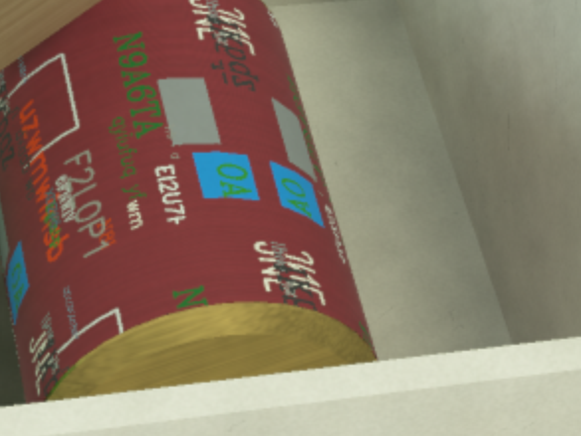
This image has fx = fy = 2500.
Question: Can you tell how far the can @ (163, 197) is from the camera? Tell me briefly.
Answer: Close to 51.7 centimetres.

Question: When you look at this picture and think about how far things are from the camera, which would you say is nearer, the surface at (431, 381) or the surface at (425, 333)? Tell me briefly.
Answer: That's the surface at (431, 381).

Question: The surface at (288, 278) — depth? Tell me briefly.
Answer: The depth is 50.9 centimetres.

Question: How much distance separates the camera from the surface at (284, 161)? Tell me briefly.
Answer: It's 53.7 centimetres away.

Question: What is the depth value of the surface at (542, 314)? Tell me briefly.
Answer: Depth: 56.7 centimetres.

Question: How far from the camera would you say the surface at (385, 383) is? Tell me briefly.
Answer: 37.0 centimetres.

